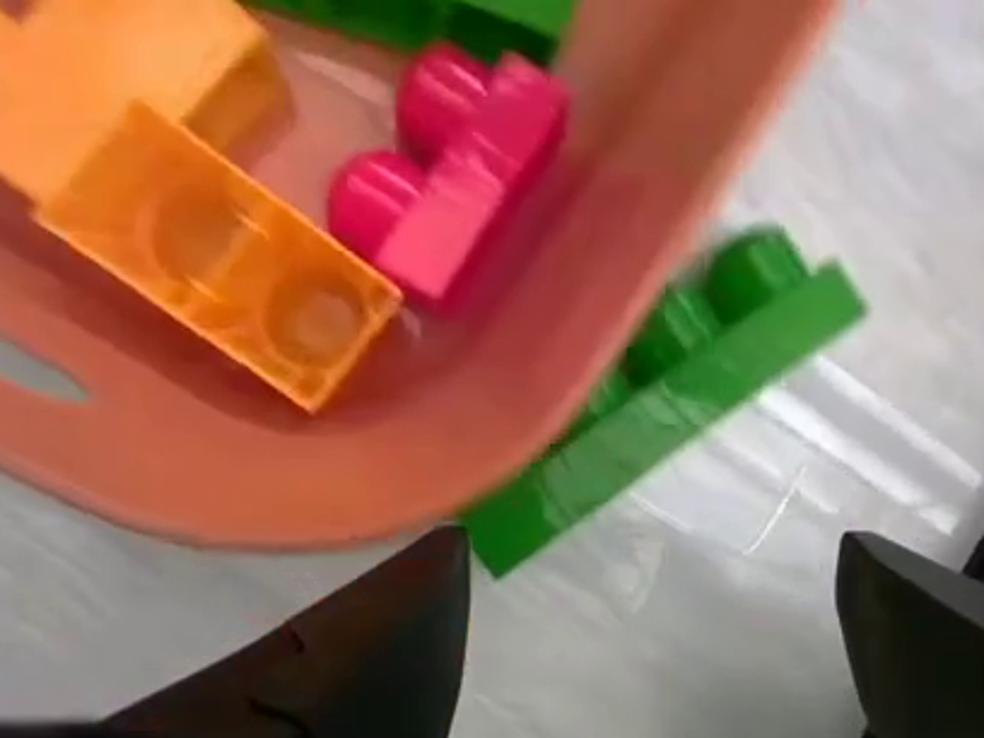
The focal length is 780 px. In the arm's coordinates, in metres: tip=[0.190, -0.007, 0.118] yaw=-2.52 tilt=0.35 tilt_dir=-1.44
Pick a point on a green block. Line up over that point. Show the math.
Green block: at (623, 437)
Spot straight below the gripper: (564, 482)
Gap right in the image ≈ 0.017 m
Gap up in the image ≈ 0.013 m
Image right, in the arm's axes = (cos(yaw), sin(yaw)) = (cos(-2.52), sin(-2.52)) = (-0.813, -0.582)
Image up, in the arm's axes = (-sin(yaw), cos(yaw)) = (0.582, -0.813)
Move = gap right × image right + gap up × image up = 0.017 × (-0.813, -0.582) + 0.013 × (0.582, -0.813) = (-0.006, -0.020) m
New position = tip + move = (0.190, -0.007) + (-0.006, -0.020) = (0.184, -0.027) m
Distance to move = √((-0.006)² + (-0.020)²) = 0.021 m
Lined up before the move (within 0.02 m)? 0.021 ≥ 0.02, so no
